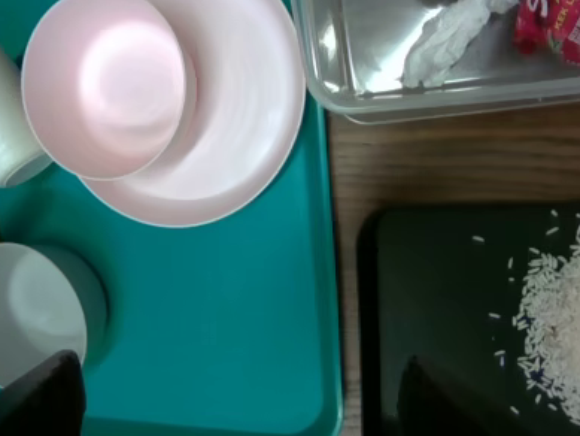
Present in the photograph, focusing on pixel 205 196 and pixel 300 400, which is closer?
pixel 205 196

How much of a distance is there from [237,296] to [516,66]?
22.8 cm

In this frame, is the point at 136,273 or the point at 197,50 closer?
the point at 197,50

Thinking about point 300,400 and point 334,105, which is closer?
point 334,105

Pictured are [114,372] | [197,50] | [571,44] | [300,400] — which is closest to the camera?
[571,44]

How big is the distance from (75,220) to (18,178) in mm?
55

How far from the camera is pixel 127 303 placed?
0.37 meters

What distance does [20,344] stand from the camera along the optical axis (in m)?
0.38

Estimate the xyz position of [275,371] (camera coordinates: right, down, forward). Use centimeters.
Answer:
(-1.2, 11.1, 35.7)

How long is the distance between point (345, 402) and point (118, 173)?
22.2 cm

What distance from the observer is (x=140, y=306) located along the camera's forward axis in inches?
14.58

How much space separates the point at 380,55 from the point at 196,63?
12.0cm

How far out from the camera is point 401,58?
0.981 ft

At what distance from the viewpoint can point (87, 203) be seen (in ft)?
1.19

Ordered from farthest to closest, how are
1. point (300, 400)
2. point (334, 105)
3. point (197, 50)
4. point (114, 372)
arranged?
point (114, 372), point (300, 400), point (197, 50), point (334, 105)

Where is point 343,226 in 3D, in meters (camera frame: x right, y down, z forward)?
(0.035, 0.005, 0.330)

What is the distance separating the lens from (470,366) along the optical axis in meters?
0.33

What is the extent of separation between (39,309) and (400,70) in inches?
13.17

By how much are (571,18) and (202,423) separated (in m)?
0.36

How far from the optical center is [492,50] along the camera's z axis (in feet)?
0.92

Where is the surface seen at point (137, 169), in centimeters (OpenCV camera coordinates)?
(-9.9, -3.1, 30.5)

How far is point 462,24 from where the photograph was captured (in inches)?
10.55

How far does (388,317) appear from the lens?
33.4cm
